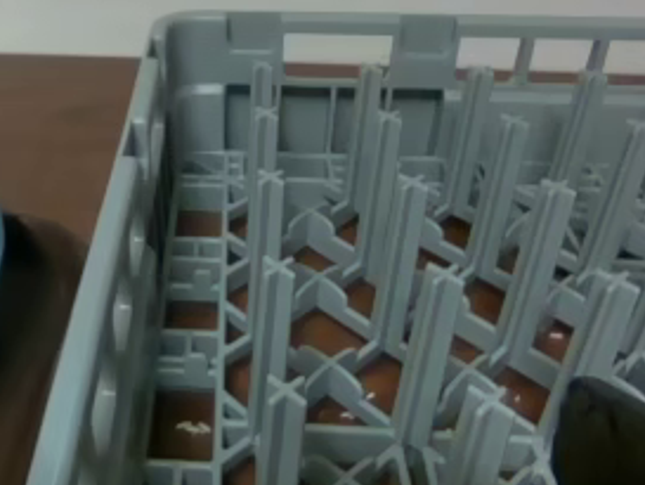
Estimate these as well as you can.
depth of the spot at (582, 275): 37.1 cm
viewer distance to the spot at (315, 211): 35.8 cm
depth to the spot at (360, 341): 35.3 cm
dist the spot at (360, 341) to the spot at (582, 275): 10.3 cm
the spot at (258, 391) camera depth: 28.0 cm
